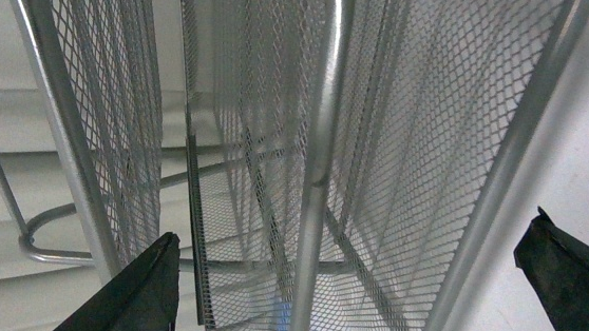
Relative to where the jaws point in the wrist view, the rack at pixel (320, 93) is 3.5 cm up.
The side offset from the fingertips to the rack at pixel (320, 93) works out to 0.4 cm left.
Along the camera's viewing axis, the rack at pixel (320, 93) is 8.6 cm out.
